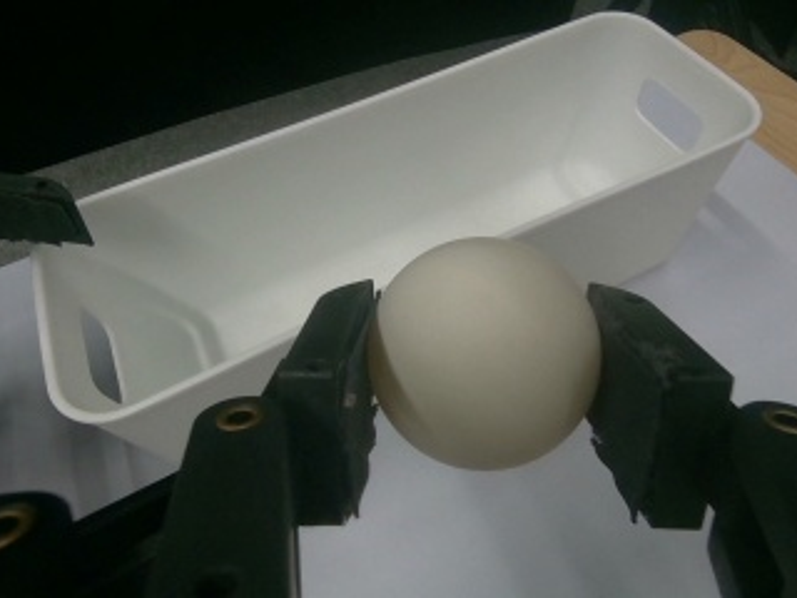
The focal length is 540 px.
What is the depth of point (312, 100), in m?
1.366
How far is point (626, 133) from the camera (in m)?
0.287
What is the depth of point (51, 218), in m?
0.175
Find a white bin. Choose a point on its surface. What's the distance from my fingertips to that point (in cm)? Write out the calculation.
Where the fingertips would meet: at (467, 330), depth ≈ 11.2 cm
White bin: at (559, 145), depth ≈ 31.4 cm
Forward = object depth − fingertip depth = 31.4 − 11.2 = 20.2 cm
Right of the fingertips ≈ 6.9 cm
Down from the fingertips ≈ -9.5 cm
Distance = √(forward² + right² + down²) = √(20.2² + 6.9² + (-9.5)²) = 23.4 cm
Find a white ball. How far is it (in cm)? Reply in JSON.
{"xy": [466, 417], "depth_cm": 8.6}
